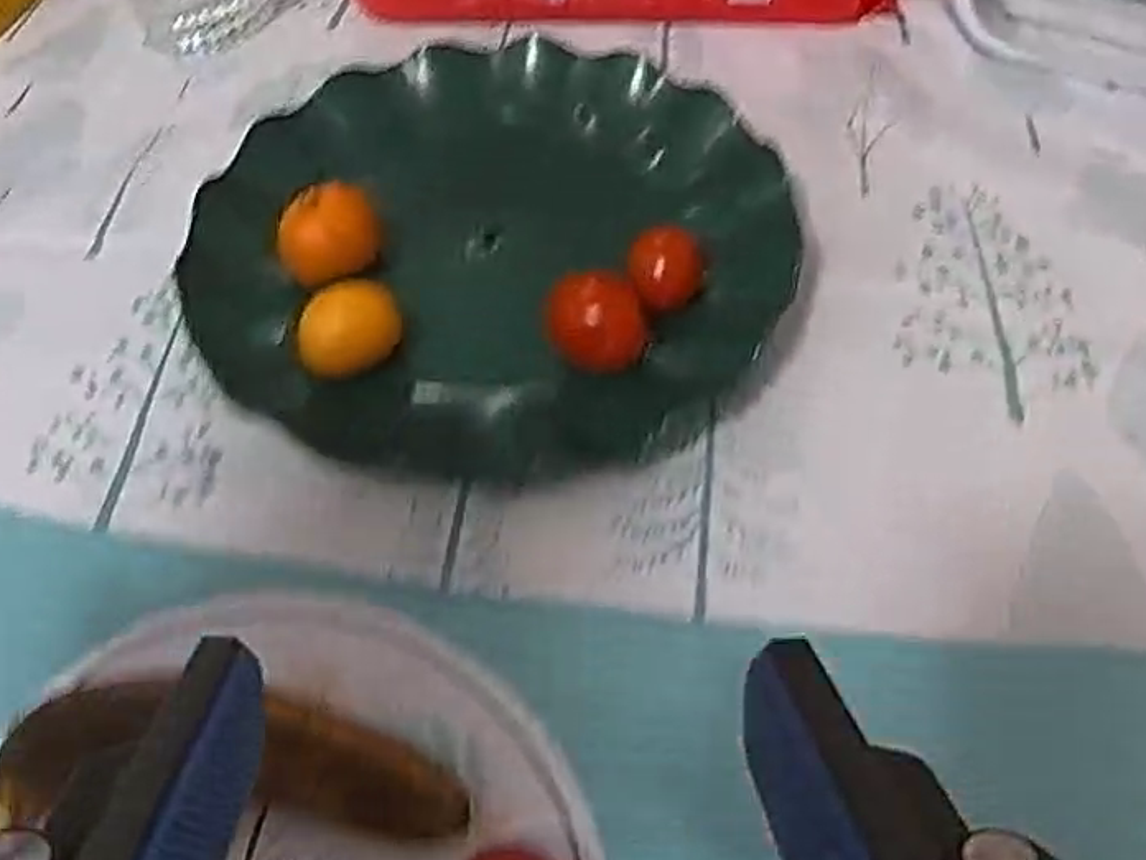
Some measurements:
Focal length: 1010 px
Prompt: Mirror this picture across its vertical midline: is the small orange fruit at <330, 231> now left or right of centre?
Response: Right.

Prompt: If you were aiming the camera, would you swing it right or left to put the small orange fruit at <330, 231> dead centre?
Response: Left.

